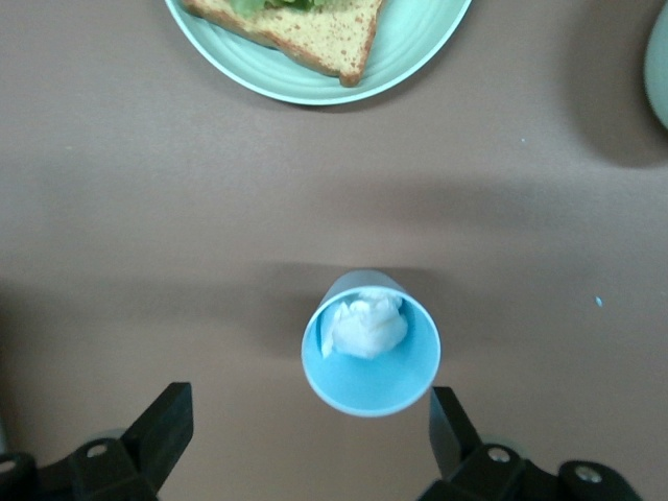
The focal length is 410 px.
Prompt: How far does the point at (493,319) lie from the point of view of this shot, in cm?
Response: Roughly 30.7 centimeters

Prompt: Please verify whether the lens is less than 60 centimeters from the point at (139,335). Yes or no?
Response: Yes

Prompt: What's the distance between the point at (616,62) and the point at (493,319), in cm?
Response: Roughly 19.4 centimeters

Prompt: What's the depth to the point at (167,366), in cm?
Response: Roughly 31.9 centimeters

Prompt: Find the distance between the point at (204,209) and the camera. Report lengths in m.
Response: Roughly 0.292 meters

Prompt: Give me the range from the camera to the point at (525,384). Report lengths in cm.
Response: Roughly 31.8 centimeters

